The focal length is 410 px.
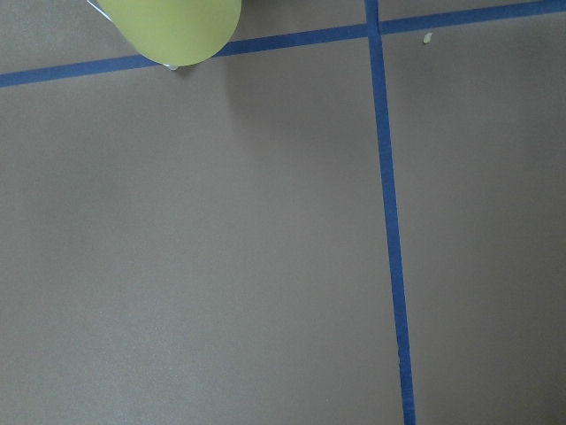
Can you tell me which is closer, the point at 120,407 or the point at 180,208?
the point at 180,208

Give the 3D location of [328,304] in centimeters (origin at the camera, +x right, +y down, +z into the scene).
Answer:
(3.7, 7.4, 34.0)

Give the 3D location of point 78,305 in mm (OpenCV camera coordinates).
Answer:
(-175, 77, 350)

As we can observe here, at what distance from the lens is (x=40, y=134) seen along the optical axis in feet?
1.10

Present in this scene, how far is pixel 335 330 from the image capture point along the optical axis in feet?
1.12

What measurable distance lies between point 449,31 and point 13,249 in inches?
15.49

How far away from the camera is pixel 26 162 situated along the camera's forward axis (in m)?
0.34

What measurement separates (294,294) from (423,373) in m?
0.13

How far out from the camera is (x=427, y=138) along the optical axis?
322mm

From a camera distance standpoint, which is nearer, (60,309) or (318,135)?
(318,135)

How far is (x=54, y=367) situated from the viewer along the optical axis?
357 millimetres

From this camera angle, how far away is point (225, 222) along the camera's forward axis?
1.103 feet

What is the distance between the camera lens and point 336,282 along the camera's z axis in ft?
1.11

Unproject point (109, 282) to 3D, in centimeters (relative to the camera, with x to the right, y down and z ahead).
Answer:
(-14.7, 5.7, 34.6)

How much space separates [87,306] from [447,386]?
1.018ft

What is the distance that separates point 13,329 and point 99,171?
160 mm

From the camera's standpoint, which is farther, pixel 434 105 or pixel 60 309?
pixel 60 309

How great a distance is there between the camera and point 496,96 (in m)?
0.32

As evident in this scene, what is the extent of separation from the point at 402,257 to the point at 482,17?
0.633 ft

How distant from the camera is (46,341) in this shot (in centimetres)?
35.5

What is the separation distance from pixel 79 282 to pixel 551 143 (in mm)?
398
